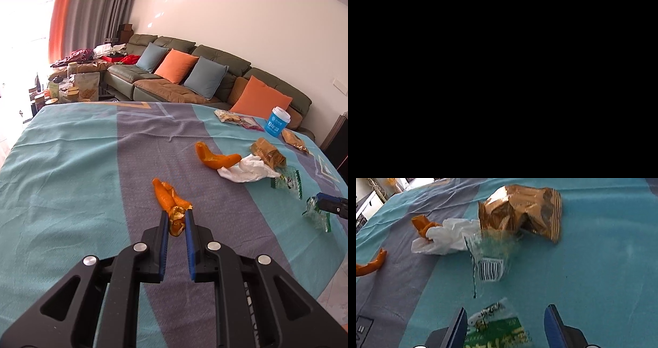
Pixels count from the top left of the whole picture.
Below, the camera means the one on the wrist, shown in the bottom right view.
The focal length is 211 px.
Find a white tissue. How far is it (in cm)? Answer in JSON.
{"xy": [448, 237], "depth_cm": 21.8}
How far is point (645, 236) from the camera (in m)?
0.16
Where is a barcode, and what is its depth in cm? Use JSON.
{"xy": [490, 263], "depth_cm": 17.3}
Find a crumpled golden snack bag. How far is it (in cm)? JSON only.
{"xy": [523, 213], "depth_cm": 19.6}
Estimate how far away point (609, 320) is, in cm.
13.0
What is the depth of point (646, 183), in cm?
20.9
